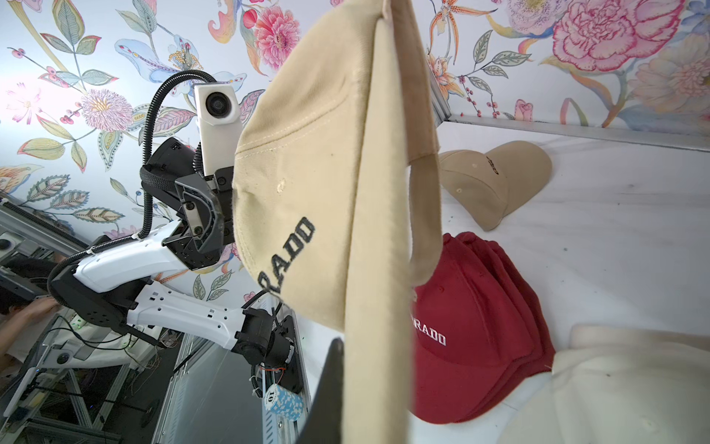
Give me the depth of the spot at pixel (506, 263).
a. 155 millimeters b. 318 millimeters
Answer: b
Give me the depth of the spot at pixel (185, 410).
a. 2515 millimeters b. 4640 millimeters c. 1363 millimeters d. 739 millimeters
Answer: d
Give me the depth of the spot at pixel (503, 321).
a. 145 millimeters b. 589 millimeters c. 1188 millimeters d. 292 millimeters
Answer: d
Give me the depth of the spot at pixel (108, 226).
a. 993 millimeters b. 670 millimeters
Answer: b
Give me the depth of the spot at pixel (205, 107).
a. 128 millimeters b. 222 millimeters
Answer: b
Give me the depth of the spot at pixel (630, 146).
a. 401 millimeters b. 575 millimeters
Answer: a
